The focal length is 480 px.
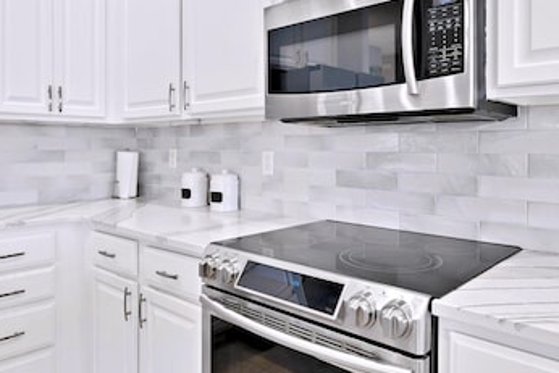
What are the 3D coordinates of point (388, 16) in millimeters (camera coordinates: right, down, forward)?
(329, -510, 1378)

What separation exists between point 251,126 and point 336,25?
92cm

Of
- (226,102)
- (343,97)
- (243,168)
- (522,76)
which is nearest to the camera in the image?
(522,76)

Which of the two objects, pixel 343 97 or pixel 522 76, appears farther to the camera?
pixel 343 97

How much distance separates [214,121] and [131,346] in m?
1.13

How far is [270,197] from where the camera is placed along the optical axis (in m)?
2.28

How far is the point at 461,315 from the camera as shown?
101 centimetres

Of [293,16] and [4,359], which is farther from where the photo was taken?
[4,359]

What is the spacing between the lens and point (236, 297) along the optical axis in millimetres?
1477

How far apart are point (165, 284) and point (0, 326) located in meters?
0.87

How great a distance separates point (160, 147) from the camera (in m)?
2.91

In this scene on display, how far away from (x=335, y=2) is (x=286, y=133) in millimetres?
774

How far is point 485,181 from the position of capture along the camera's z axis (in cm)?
157

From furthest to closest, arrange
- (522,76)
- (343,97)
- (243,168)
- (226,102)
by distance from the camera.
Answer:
(243,168) → (226,102) → (343,97) → (522,76)

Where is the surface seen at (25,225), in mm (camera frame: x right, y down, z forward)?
(-1115, 162, 2173)

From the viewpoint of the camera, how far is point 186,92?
7.29 ft

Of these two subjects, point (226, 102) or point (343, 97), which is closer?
point (343, 97)

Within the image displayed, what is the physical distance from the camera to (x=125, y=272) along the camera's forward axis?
2.04 metres

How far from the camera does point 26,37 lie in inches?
94.4

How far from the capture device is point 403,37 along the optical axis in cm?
132

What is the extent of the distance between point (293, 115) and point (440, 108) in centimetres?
55

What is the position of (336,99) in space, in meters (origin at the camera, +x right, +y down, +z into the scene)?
(0.19, -0.29, 1.53)

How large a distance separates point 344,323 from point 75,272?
1603 mm
